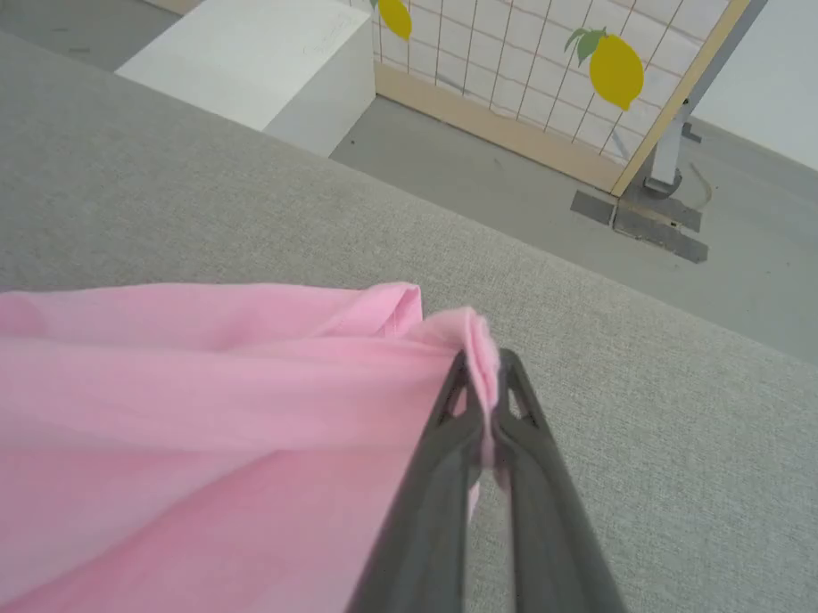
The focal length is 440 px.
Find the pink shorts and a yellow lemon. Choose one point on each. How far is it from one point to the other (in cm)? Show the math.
Pink shorts: at (169, 428), depth ≈ 15.6 cm
Yellow lemon: at (617, 68), depth ≈ 59.7 cm
Gap in the image plane ≈ 49.3 cm
Depth gap = 59.7 - 15.6 = 44.1 cm
Total distance = √(gap in the image plane² + depth gap²) = √(49.3² + 44.1²) = 66.1 cm
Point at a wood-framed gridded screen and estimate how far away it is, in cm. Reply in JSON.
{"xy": [525, 54], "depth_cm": 63.0}
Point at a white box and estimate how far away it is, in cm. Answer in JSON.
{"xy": [257, 54], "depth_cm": 59.8}
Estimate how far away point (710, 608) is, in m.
0.192
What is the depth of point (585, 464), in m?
0.211
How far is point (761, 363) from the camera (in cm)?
26.8
